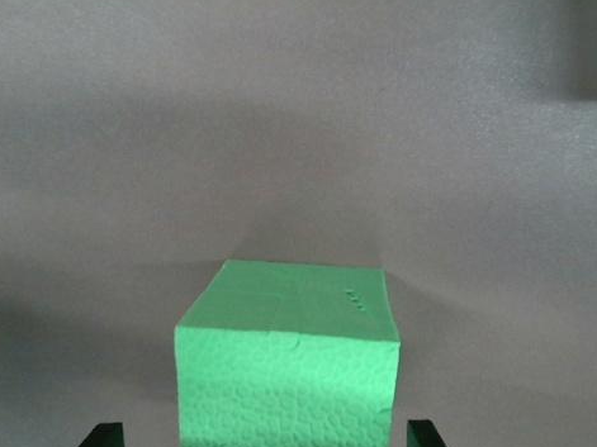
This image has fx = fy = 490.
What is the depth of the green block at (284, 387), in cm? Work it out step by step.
Actual span ≈ 5.8 cm
Opposite edges: (176, 376), (393, 400)
Span in the image = √((393 − 176)² + (400 − 376)²) = 218 px
Distance from the camera = focal length × actual span ÷ span in the image = 490 × 5.8 ÷ 218 = 13.0 cm
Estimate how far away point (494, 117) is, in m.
0.166
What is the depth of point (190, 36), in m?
0.167
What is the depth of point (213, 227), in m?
0.184
